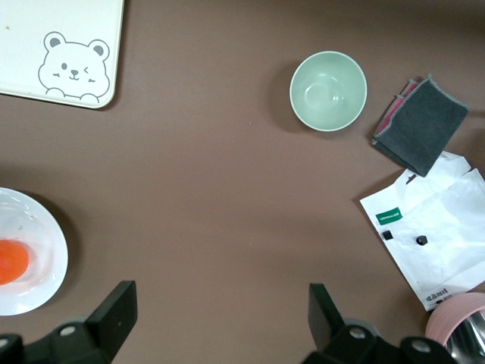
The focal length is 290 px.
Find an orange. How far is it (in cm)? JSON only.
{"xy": [14, 255], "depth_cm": 48.1}
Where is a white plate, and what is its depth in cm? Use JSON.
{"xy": [26, 221], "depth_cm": 51.2}
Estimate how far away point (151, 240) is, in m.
0.528
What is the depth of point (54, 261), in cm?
51.3
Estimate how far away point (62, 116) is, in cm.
49.3
